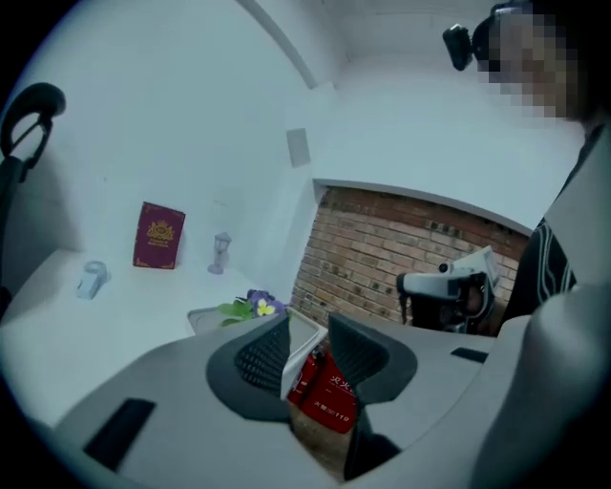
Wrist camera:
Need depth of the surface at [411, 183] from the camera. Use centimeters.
It's 57.5 cm away.
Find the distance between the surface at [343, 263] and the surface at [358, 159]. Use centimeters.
60.2 cm
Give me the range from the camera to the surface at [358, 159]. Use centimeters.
71.5 cm, roughly.
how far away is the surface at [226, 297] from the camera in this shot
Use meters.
Roughly 0.446 m.
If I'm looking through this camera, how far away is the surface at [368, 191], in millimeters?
I'd say 818 mm.
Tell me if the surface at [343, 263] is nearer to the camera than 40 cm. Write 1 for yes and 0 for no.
0
